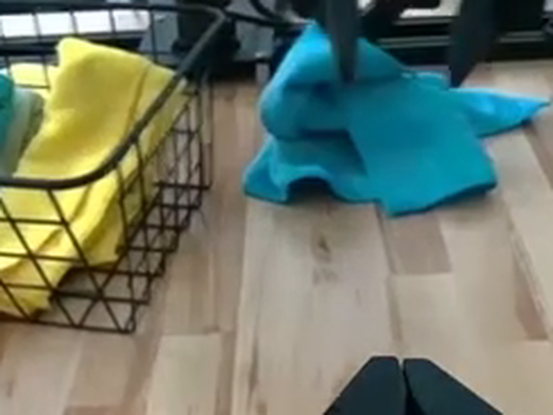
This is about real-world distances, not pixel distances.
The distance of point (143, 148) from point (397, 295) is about 188mm.
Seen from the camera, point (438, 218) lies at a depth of 510mm.
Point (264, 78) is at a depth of 712mm.
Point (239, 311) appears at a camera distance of 447mm.
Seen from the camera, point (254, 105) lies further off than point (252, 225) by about 158mm.
